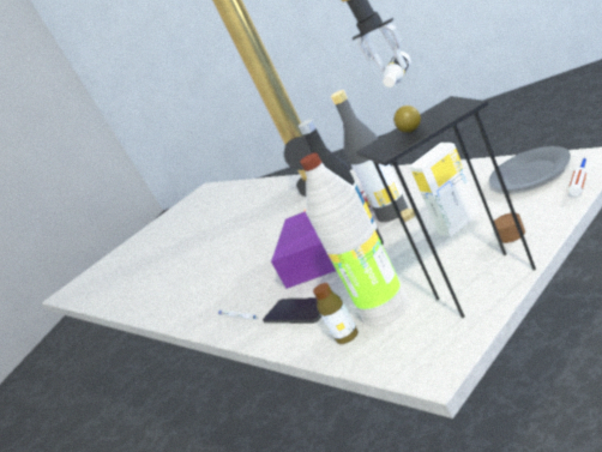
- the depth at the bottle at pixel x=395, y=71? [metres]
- 1.69m or so.
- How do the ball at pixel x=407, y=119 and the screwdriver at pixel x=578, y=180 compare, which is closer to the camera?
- The ball, I think.
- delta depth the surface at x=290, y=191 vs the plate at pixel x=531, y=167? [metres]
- My estimate is 0.60m.
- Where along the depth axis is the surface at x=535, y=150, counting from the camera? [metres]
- Maybe 1.39m.
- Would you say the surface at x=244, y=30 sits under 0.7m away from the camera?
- No.
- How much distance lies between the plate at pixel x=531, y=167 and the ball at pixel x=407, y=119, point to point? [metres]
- Close to 0.53m.
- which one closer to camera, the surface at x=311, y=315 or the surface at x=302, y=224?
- Pretty sure it's the surface at x=311, y=315.
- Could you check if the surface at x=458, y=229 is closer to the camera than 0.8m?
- No.
